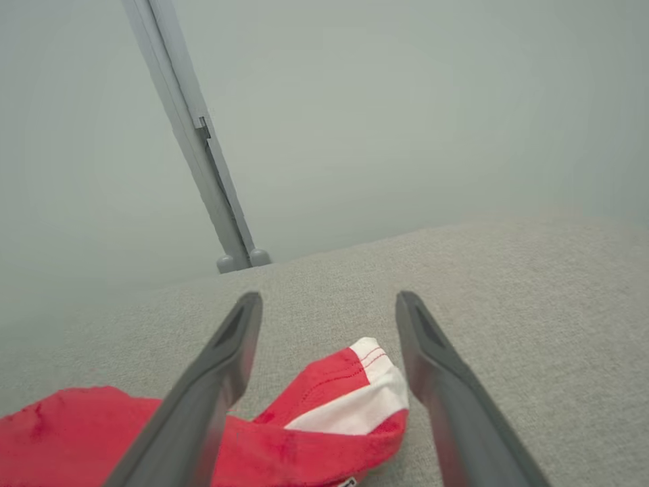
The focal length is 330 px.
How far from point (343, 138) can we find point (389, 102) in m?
0.10

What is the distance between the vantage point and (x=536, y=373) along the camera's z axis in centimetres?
18.3

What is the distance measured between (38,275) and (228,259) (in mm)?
403

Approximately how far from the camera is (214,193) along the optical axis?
0.66 meters

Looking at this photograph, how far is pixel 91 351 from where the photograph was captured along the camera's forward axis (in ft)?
0.93

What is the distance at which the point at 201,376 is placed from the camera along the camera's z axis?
7.1 centimetres

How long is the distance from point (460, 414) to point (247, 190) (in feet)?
2.06

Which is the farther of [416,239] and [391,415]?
[416,239]

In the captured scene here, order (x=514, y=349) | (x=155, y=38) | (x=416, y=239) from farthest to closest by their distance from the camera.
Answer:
1. (x=155, y=38)
2. (x=416, y=239)
3. (x=514, y=349)

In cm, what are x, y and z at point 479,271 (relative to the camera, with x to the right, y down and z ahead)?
(13.3, 2.4, 28.4)

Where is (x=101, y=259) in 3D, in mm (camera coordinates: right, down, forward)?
(-466, 33, 690)

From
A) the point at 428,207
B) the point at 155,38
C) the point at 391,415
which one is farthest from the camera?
the point at 428,207

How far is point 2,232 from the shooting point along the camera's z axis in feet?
2.11

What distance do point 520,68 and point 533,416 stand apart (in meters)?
0.62

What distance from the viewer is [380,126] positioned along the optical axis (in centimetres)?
61.8

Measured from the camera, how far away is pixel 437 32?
21.94 inches

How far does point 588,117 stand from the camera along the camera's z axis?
63.3 cm

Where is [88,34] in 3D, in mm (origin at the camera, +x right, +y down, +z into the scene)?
(-363, -321, 524)

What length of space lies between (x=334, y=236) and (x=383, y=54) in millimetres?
336

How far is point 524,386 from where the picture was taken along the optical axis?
0.18m

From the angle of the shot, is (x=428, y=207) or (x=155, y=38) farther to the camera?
(x=428, y=207)

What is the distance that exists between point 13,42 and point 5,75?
0.178 ft

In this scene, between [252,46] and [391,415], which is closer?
[391,415]
